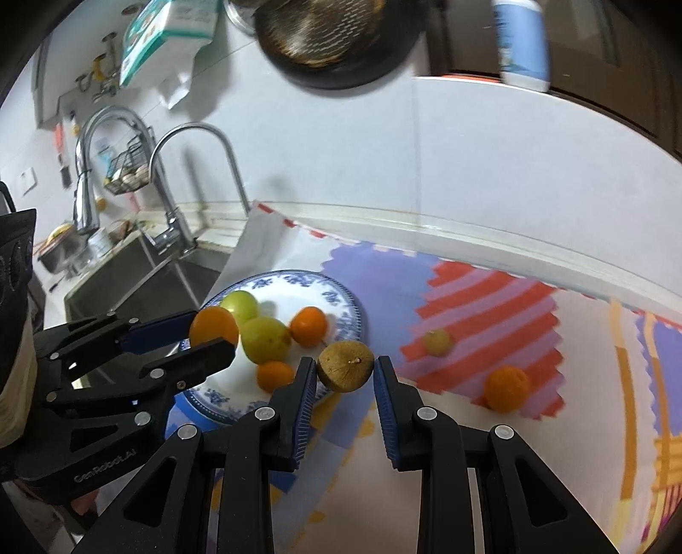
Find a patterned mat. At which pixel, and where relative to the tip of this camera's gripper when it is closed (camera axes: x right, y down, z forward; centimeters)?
[490,307], offset (17.3, -2.0, 15.1)

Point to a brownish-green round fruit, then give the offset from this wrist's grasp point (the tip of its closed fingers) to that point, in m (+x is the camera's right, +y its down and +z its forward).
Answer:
(346,365), offset (-0.001, -0.004, -0.013)

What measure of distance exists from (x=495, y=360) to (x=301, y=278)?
0.257 meters

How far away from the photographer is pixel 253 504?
42 millimetres

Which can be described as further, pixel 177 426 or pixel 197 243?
pixel 197 243

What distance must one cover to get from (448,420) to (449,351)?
18.7cm

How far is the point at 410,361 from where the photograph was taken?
0.245 m

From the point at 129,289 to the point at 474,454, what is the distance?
0.683 m

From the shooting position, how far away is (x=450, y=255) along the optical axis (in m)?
0.338

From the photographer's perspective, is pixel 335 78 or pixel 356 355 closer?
pixel 356 355

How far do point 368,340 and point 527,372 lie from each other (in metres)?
0.173

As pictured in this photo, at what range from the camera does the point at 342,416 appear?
0.210 m

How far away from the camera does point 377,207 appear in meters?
0.365

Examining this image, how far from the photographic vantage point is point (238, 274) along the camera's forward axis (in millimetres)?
362

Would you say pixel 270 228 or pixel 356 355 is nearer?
pixel 356 355

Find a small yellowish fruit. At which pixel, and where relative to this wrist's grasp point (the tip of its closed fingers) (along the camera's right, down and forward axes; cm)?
(437, 341), offset (8.6, 0.9, 10.5)

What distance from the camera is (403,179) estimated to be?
0.316 meters

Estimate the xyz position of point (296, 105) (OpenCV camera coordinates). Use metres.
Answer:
(-0.070, -0.270, 0.302)

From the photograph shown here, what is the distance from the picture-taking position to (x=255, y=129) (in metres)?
0.358

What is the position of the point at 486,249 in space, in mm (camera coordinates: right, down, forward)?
(186, -58, 305)
